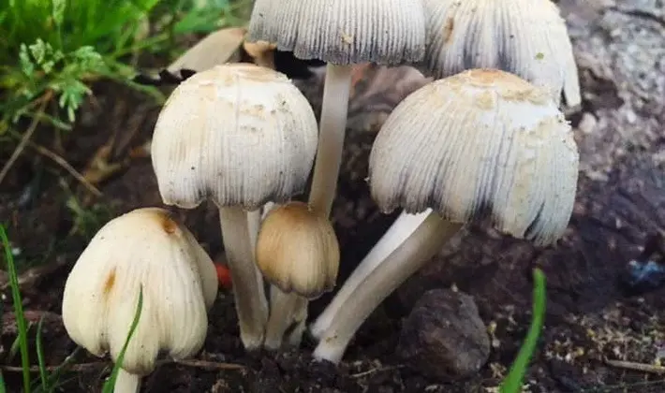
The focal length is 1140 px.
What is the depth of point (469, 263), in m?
0.210
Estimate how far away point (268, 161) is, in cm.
15.8
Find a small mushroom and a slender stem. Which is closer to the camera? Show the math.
Small mushroom: pixel (463, 176), depth ≈ 15.8 cm
Slender stem: pixel (330, 137), depth ≈ 18.4 cm
Comparison: 15.8 < 18.4
Closer to the camera: small mushroom
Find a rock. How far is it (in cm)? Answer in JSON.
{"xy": [444, 336], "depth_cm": 18.8}
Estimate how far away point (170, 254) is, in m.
0.164
